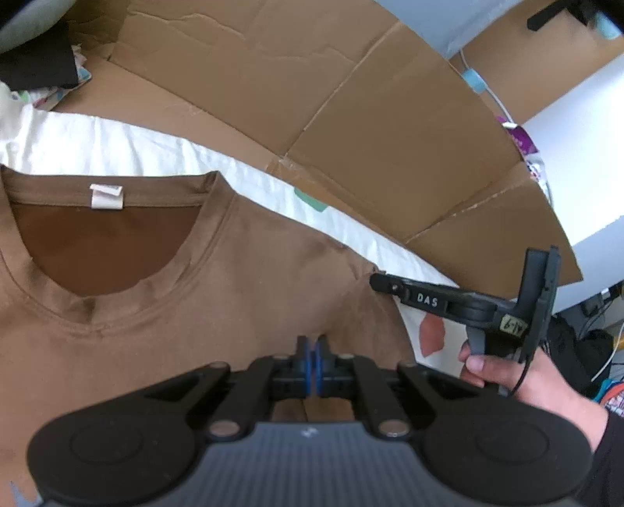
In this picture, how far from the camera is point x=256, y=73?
Maybe 246 mm.
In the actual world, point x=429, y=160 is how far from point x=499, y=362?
I get 222 mm.
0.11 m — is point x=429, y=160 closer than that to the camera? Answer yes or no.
No.
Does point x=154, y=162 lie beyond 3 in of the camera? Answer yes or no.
Yes.
